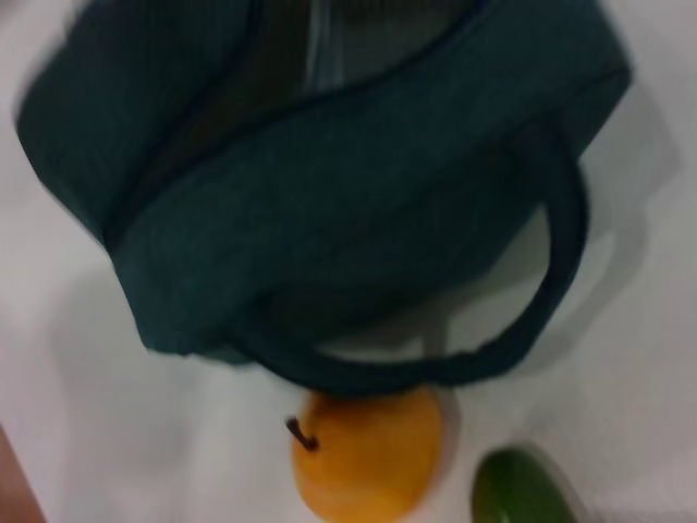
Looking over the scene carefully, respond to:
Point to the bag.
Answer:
(359,185)

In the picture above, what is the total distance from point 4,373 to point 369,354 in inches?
11.04

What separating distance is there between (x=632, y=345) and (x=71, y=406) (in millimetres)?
349

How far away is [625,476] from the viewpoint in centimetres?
30.2

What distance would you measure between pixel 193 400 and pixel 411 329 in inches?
5.96

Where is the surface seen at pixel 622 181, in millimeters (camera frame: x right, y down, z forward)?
(132, -41, 328)

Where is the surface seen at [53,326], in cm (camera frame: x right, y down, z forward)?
(-21.1, 4.4, 46.6)

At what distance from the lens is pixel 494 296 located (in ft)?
1.113

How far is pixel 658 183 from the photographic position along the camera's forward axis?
323 mm

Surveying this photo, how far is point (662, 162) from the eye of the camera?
1.064 feet

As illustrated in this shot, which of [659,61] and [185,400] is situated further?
[185,400]

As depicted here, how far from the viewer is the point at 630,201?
326 millimetres

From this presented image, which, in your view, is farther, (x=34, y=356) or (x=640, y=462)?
(x=34, y=356)

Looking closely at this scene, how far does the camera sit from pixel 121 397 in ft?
1.411

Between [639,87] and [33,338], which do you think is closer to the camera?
[639,87]

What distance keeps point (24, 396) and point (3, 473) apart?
0.168ft

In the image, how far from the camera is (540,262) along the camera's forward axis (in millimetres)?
334

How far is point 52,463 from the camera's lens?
43.3cm
